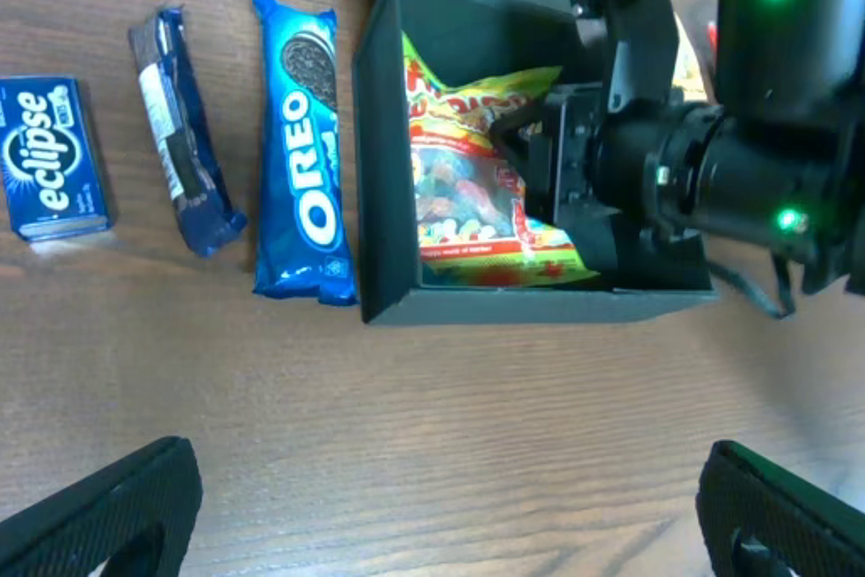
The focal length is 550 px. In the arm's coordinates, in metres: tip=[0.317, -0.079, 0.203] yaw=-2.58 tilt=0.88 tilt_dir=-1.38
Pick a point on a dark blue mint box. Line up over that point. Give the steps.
Dark blue mint box: at (49, 167)
Going straight down, the gripper lands at: (274, 468)
Gap right in the image ≈ -0.122 m
Gap up in the image ≈ 0.133 m
Image right, in the arm's axes = (cos(yaw), sin(yaw)) = (cos(-2.58), sin(-2.58)) = (-0.846, -0.533)
Image up, in the arm's axes = (-sin(yaw), cos(yaw)) = (0.533, -0.846)
Move = gap right × image right + gap up × image up = -0.122 × (-0.846, -0.533) + 0.133 × (0.533, -0.846) = (0.174, -0.047) m
New position = tip + move = (0.317, -0.079) + (0.174, -0.047) = (0.491, -0.126) m
Length of the move = √(0.174² + (-0.047)²) = 0.180 m
Lined up already (within 0.02 m)? 0.180 ≥ 0.02, so no
